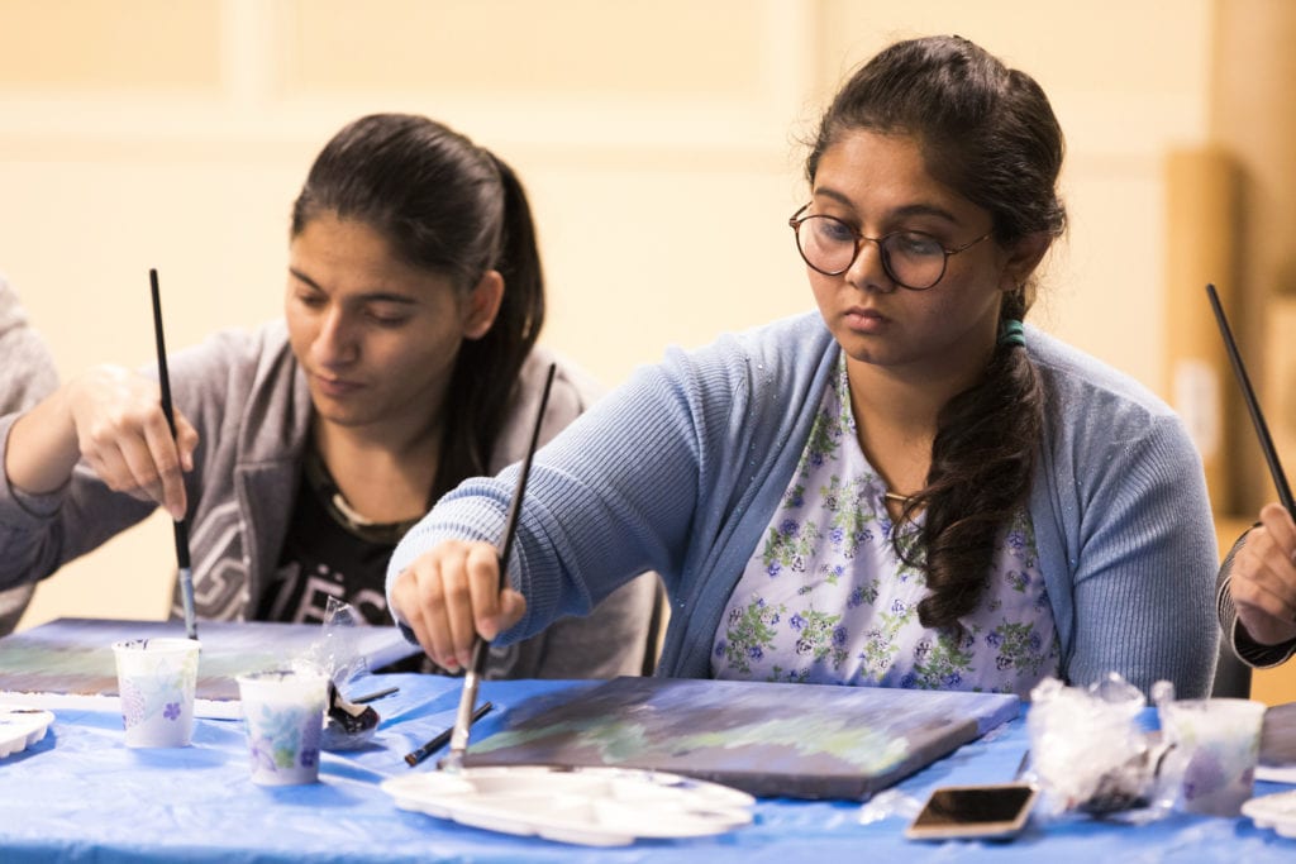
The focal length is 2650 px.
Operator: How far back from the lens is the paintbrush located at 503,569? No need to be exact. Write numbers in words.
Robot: One hundred seventy-seven centimetres.
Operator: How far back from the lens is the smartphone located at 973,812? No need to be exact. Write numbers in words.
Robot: One hundred fifty-six centimetres.
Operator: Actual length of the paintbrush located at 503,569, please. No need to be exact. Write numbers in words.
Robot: Twenty-seven centimetres.
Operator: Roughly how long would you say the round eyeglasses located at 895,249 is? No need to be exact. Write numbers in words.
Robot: Fourteen centimetres.
